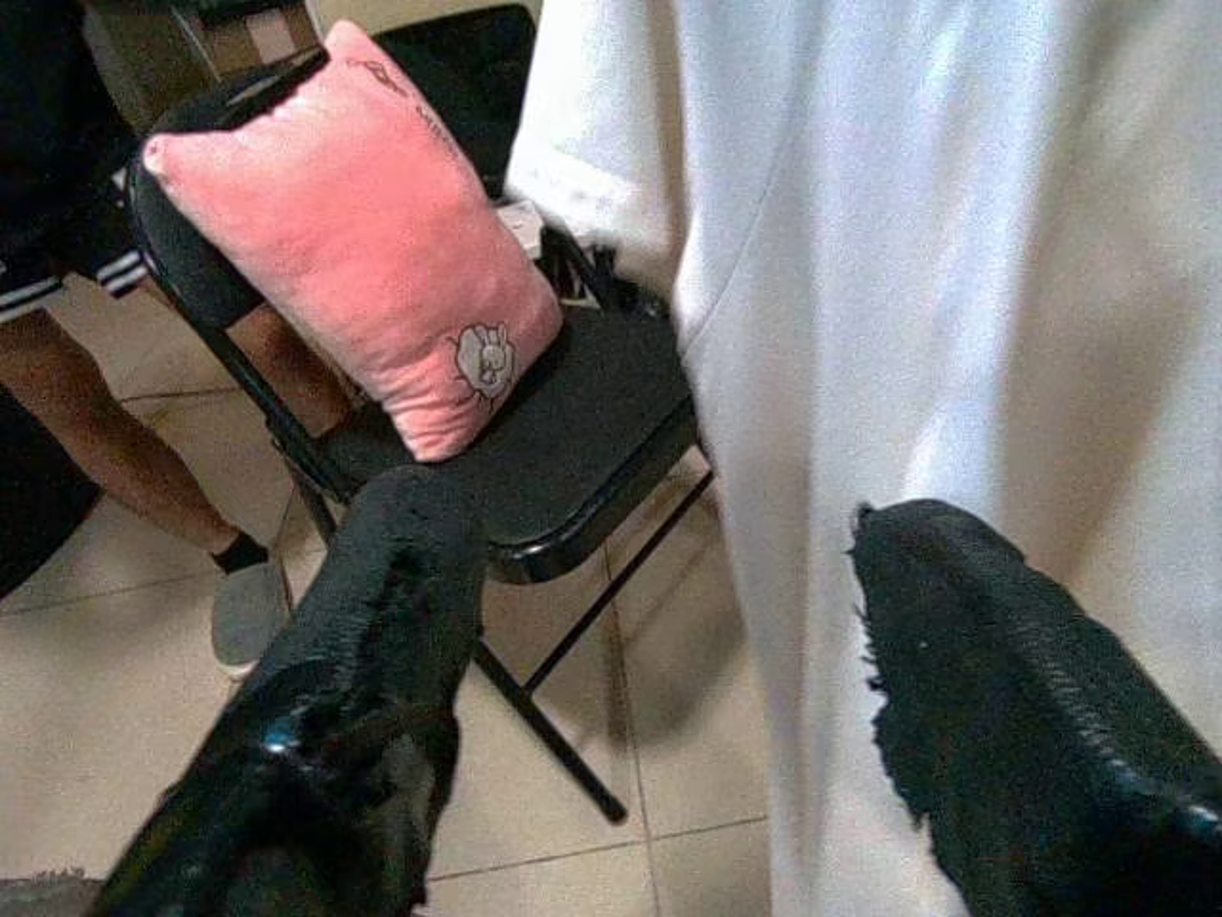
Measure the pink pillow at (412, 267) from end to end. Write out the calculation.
Physical size: about 33.9 cm
Edges: (265, 114), (517, 377)
Apparent size = sqrt((517 - 265)^2 + (377 - 114)^2) = 364 px
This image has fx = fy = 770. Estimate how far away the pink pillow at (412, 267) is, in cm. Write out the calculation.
Depth = focal length * physical size / apparent size = 770 * 33.9 / 364 = 71.7 cm
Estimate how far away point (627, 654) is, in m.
1.064
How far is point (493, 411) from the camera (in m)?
0.813
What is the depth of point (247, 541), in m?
1.277
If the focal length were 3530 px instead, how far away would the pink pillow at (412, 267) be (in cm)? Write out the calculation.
Depth = focal length * physical size / apparent size = 3530 * 33.9 / 364 = 328.8 cm
